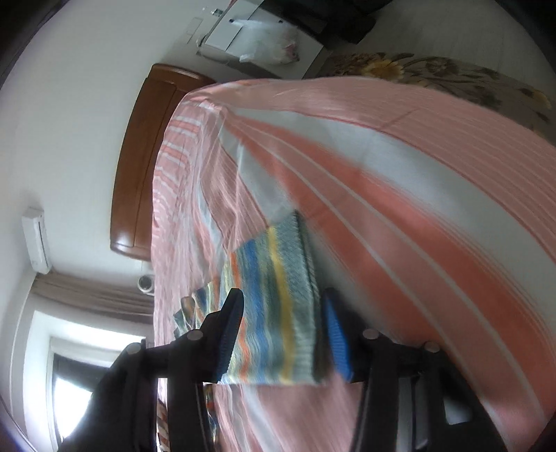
**The spot at (124, 123) or the spot at (306, 137), farther from camera?**
It's the spot at (124, 123).

**in the picture how much farther away the spot at (189, 193) is than the spot at (354, 379)
(Unit: centimeters)**
61 cm.

**What's the distance from my viewpoint to the spot at (197, 114)? (Unit: centimeters)**
It's roughly 107 cm from the lens.

